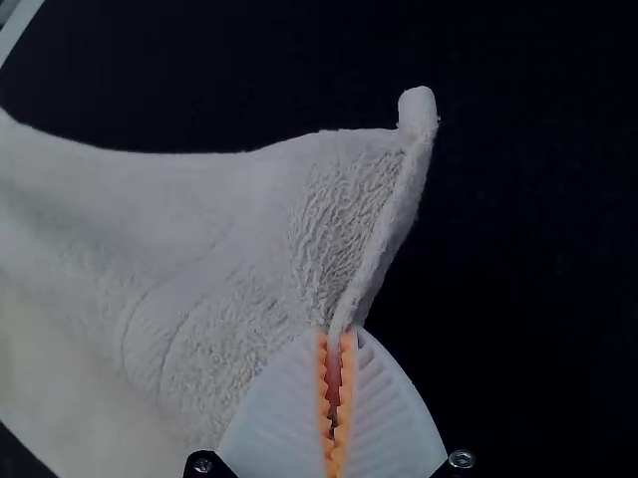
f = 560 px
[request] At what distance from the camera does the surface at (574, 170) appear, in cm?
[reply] 18.9
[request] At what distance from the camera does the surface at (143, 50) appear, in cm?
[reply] 35.6
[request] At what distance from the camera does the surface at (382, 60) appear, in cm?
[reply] 25.0
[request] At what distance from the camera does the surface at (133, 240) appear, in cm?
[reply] 17.1
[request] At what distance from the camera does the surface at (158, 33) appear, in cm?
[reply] 35.5
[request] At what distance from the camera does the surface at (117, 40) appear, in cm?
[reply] 38.5
